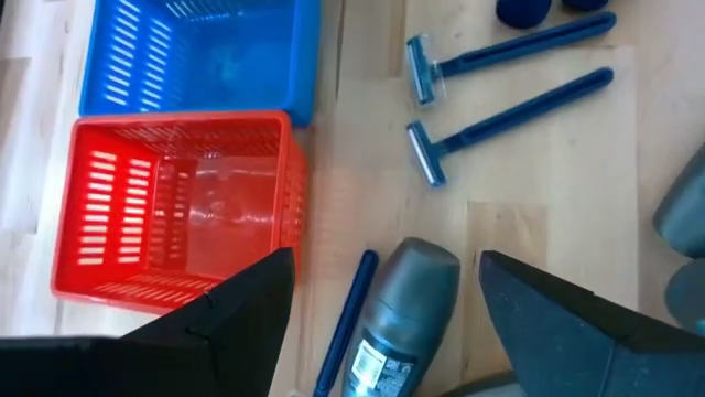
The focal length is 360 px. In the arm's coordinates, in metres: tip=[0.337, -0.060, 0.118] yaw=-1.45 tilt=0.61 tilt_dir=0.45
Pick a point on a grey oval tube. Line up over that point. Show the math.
Grey oval tube: pixel (403, 309)
Going straight down, the gripper lands at: (408, 271)
Offset right in the image ≈ -0.003 m
Offset up in the image ≈ -0.019 m
Image right, in the arm's axes = (cos(yaw), sin(yaw)) = (cos(-1.45), sin(-1.45)) = (0.121, -0.993)
Image up, in the arm's axes = (-sin(yaw), cos(yaw)) = (0.993, 0.121)
Move = offset right * image right + offset up * image up = -0.003 * (0.121, -0.993) + (-0.019) * (0.993, 0.121) = (-0.019, 0.001) m
Goal = tip + move = (0.337, -0.060) + (-0.019, 0.001) = (0.318, -0.059) m
Distance to move = sqrt((-0.019)^2 + 0.001^2) = 0.019 m
Lined up before moving (within 0.02 m)? 0.019 < 0.02, so yes
